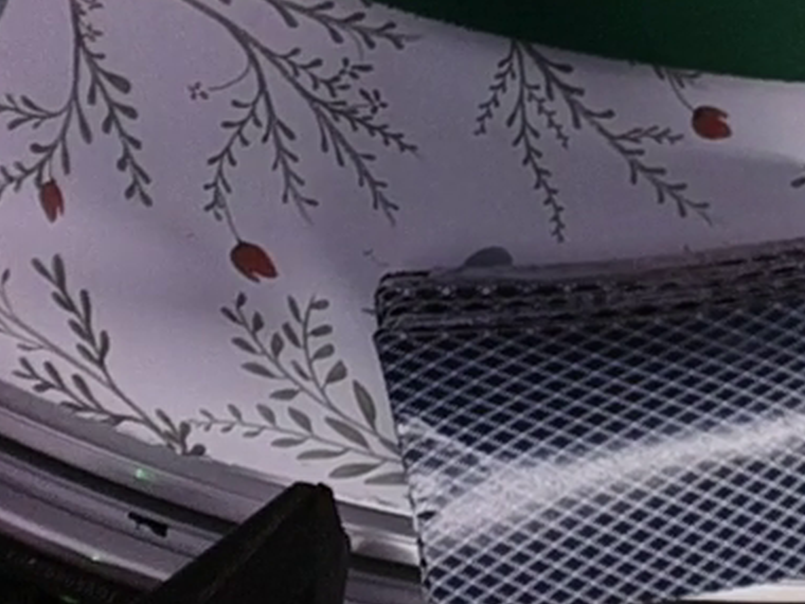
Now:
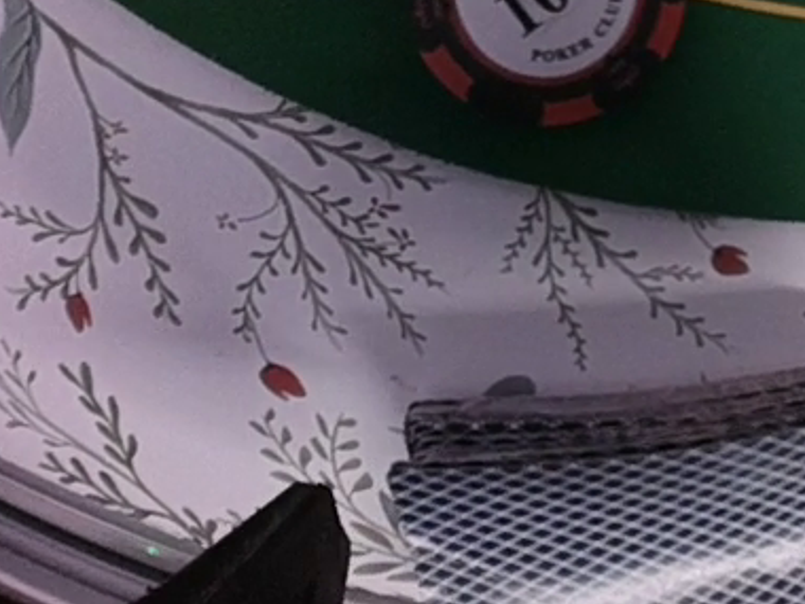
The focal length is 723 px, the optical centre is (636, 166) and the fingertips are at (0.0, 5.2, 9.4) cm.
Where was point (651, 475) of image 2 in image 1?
[634, 337]
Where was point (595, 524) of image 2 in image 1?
[575, 397]
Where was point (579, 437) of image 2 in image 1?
[555, 301]
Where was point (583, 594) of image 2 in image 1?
[563, 477]
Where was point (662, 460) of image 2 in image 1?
[644, 321]
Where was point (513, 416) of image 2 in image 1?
[486, 281]
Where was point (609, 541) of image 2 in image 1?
[590, 418]
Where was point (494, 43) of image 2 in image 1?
out of view
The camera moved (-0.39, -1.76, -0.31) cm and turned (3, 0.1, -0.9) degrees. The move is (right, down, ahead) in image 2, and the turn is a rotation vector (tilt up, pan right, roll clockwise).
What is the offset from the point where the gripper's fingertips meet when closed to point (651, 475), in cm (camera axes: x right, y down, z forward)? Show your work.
In image 1: (634, 337)
Lens distortion: too large to triangulate
Depth by eye: about 10.7 cm
Right of the camera: about 0.2 cm
Down from the camera: about 4.9 cm
Offset = (right, down, depth) - fingertips = (0.2, 4.9, 10.7) - (0.0, 5.2, 9.4) = (0.2, -0.3, 1.3) cm
Would closing now pinch that exact spot? maybe
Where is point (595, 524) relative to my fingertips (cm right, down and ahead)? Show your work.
In image 1: (575, 397)
Lens distortion: too large to triangulate
Depth by eye: about 10.6 cm
Right of the camera: about -0.6 cm
Down from the camera: about 5.7 cm
Offset = (right, down, depth) - fingertips = (-0.6, 5.7, 10.6) - (0.0, 5.2, 9.4) = (-0.6, 0.5, 1.2) cm
Would closing now pinch that exact spot? maybe
